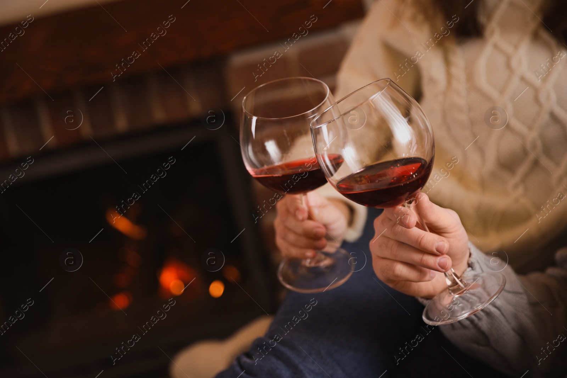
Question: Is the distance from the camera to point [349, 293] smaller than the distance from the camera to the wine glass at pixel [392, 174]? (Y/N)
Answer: N.

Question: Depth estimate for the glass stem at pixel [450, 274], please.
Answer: 53.2 centimetres.

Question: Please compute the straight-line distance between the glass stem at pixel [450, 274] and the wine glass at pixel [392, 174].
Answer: 11.2 centimetres.

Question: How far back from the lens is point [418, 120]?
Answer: 48.3 centimetres.

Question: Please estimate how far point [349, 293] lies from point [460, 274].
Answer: 14.2 centimetres.

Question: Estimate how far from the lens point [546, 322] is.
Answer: 57.6 centimetres.

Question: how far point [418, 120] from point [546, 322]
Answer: 23.6 centimetres.

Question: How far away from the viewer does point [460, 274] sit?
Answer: 55.4 centimetres.

